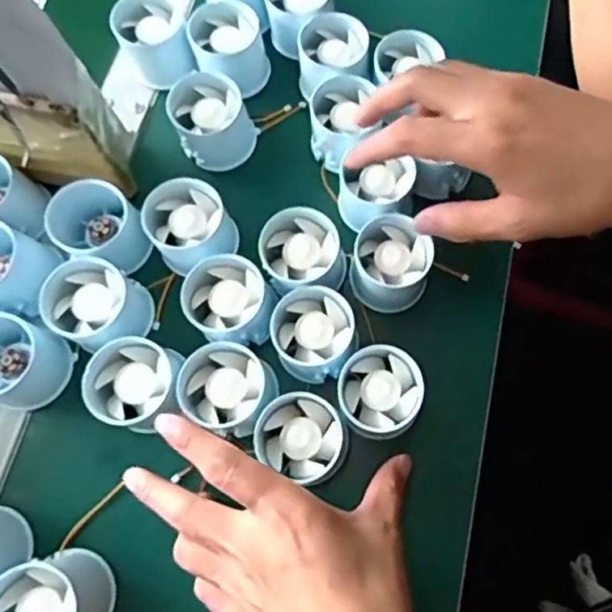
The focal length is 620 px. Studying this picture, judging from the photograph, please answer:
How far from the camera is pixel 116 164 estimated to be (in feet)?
1.439

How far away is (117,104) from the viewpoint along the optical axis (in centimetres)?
50.3

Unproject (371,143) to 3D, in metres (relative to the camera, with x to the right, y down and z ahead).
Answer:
(0.036, -0.089, 0.328)

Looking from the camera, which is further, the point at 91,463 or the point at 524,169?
the point at 91,463

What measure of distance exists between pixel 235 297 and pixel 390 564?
0.611 ft

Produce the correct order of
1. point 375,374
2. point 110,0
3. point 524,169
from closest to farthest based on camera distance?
1. point 524,169
2. point 375,374
3. point 110,0

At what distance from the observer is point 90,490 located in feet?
1.441

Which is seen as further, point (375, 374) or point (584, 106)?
point (375, 374)

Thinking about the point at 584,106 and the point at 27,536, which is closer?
the point at 584,106

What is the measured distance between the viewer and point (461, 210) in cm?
32.4

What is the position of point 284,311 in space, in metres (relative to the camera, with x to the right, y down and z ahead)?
(-0.012, 0.002, 0.400)

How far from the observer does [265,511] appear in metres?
0.323

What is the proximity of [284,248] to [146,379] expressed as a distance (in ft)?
0.386

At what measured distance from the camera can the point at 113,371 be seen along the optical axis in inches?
16.10

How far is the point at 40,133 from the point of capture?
0.407 m

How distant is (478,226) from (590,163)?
66 mm

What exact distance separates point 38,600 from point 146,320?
0.558 feet

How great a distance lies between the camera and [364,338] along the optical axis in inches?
16.93

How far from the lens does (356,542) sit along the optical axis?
0.317 metres

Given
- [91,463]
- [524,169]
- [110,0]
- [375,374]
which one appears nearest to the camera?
[524,169]

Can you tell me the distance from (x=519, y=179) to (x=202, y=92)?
261 mm

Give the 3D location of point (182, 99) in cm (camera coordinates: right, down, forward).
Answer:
(-8.8, -15.2, 45.6)

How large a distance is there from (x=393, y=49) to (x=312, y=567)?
359 millimetres
